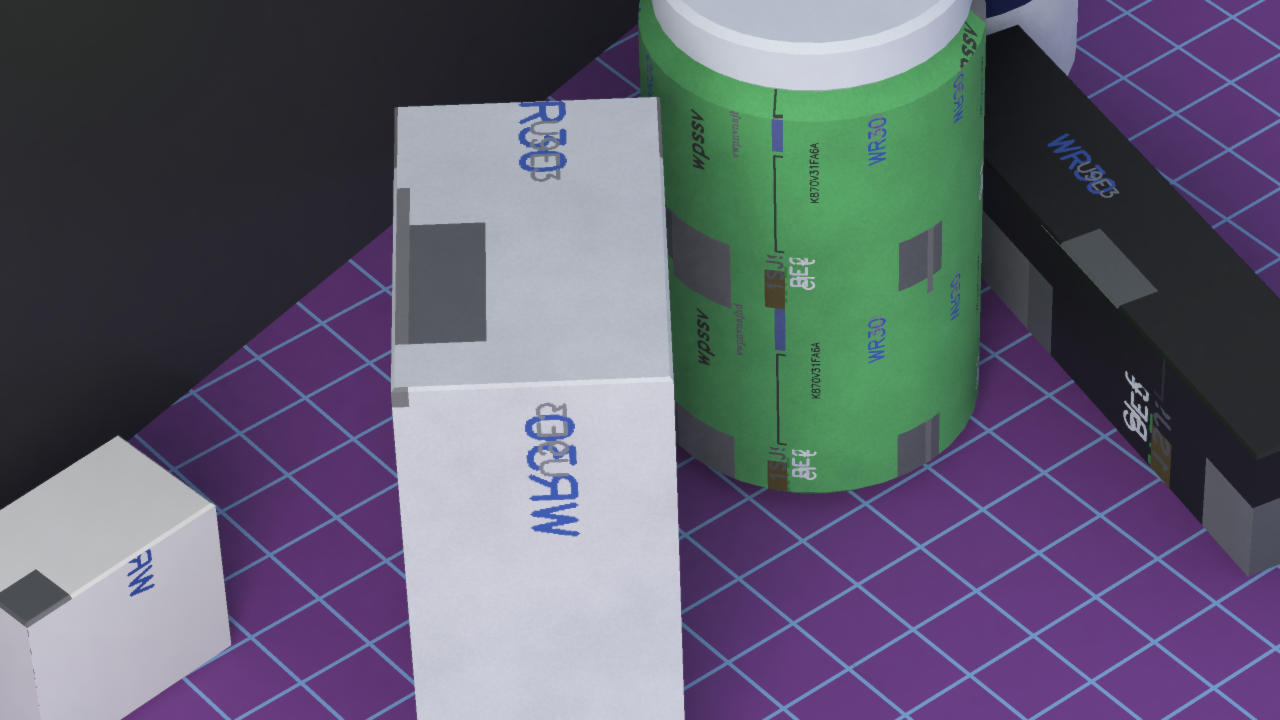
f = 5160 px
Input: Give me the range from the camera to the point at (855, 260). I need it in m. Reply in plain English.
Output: 1.29 m.
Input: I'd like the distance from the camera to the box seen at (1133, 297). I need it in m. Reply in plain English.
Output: It's about 1.34 m away.
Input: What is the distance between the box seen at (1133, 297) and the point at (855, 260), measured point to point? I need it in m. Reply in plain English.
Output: They're about 0.09 m apart.
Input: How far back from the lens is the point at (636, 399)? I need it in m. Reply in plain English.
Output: It's roughly 1.15 m from the lens.
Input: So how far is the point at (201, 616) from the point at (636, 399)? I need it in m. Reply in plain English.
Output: Roughly 0.19 m in a straight line.
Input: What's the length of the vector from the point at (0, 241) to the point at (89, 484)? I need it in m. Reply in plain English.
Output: About 0.06 m apart.
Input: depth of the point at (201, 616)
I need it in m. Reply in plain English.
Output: Looks like 1.29 m.
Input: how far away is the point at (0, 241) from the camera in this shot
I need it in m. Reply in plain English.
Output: Its depth is about 1.29 m.
